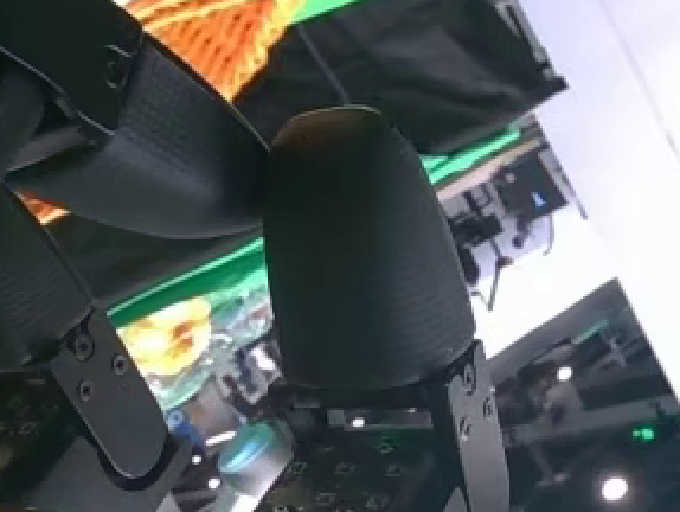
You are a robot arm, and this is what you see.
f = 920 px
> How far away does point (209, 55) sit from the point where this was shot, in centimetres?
It's about 41.0 centimetres away.
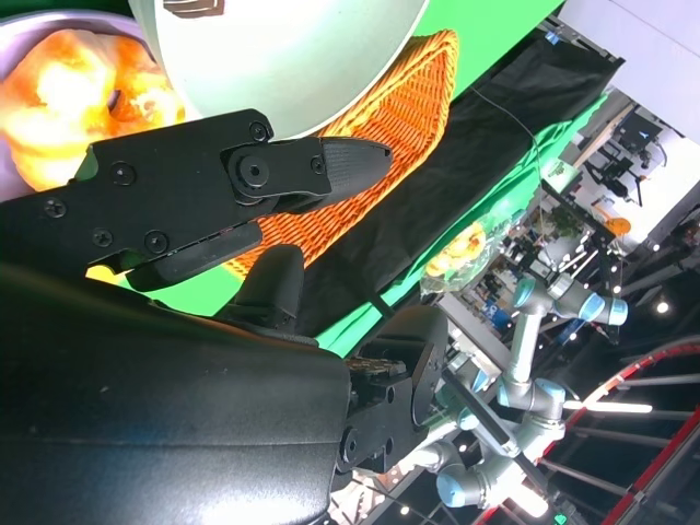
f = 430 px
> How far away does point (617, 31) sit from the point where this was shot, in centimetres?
It's about 221.7 centimetres away.
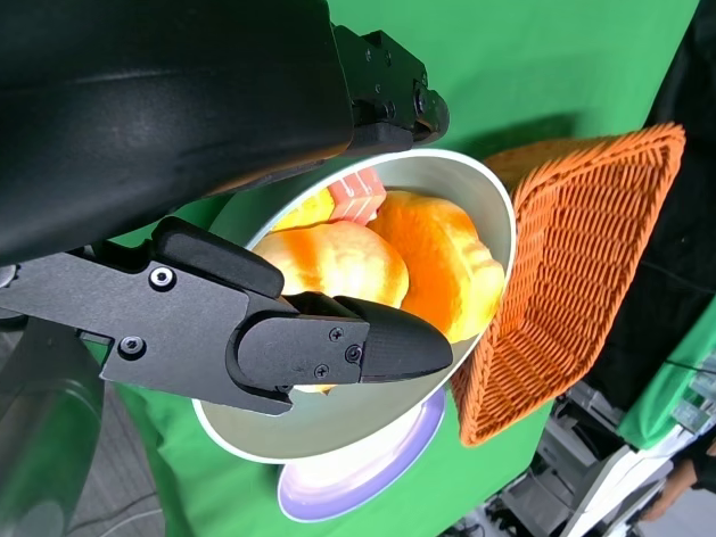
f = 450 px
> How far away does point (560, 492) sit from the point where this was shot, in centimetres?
It's about 376.3 centimetres away.
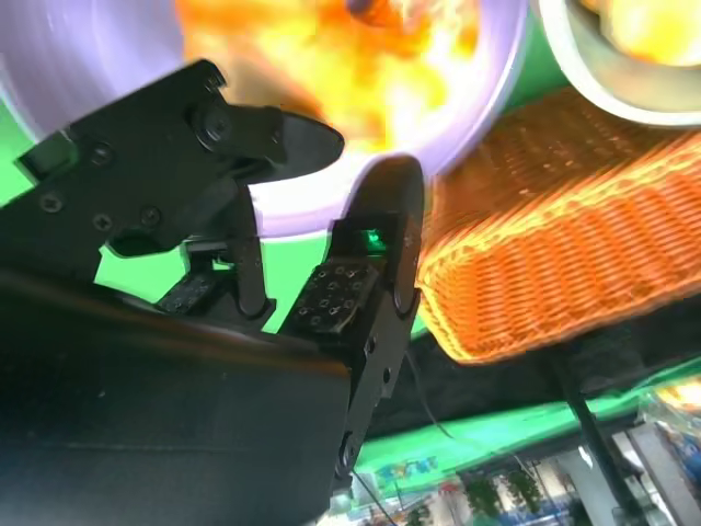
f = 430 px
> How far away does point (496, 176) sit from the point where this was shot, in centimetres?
It's about 22.6 centimetres away.
